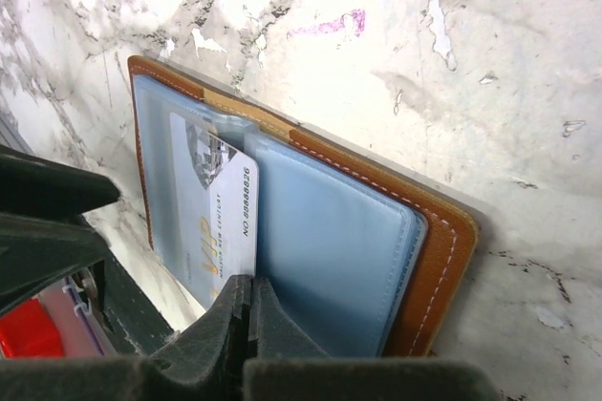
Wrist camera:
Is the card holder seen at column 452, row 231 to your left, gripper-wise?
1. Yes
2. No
2.
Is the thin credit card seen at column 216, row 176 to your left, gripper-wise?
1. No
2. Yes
2.
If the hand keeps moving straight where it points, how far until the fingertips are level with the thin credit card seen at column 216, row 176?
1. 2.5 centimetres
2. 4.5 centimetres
1.
